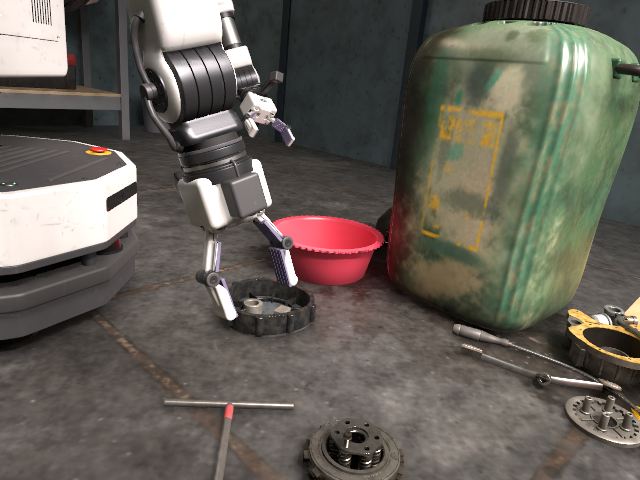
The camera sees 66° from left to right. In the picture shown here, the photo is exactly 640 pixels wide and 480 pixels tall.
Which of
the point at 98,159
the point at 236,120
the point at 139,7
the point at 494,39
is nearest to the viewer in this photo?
the point at 139,7

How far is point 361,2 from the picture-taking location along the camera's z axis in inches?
104.15

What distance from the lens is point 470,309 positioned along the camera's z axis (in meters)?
0.96

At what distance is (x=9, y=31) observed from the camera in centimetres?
74.2

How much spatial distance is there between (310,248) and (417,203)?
0.787 feet

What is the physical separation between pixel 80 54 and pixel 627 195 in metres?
2.98

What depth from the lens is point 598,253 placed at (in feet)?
5.06

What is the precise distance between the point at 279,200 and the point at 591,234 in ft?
3.49

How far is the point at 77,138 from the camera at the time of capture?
2.67m

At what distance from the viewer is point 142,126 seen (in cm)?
338.6

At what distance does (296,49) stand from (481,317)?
250.6cm

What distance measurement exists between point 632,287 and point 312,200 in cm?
104.3

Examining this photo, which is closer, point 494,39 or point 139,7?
point 139,7

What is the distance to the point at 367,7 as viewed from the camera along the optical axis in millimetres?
2624

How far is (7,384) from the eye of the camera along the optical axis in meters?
0.69

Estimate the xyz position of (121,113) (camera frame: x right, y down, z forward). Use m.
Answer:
(-1.087, -0.693, 2.723)

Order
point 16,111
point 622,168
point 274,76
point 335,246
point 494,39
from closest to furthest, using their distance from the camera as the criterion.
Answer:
point 494,39, point 274,76, point 335,246, point 622,168, point 16,111

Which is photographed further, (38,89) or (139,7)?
(38,89)

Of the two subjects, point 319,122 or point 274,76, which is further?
point 319,122

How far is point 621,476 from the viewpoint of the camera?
62.7 cm

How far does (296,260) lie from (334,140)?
195.5 cm

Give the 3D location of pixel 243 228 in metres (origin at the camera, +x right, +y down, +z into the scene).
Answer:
(-0.223, -0.034, 1.449)

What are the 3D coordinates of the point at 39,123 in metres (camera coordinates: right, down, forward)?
(-1.685, -0.700, 2.986)
